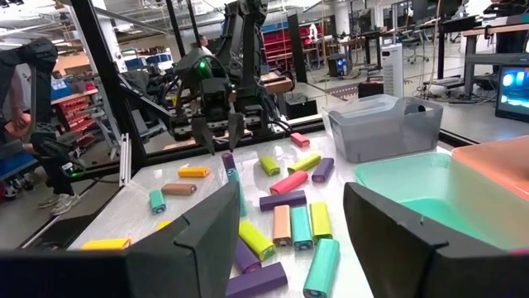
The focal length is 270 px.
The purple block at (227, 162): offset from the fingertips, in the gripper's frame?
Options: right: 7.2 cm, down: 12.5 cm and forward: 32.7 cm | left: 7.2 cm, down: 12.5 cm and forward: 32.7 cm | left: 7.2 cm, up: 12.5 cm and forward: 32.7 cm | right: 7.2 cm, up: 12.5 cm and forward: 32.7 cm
left: 7.2 cm, down: 12.5 cm and forward: 32.7 cm
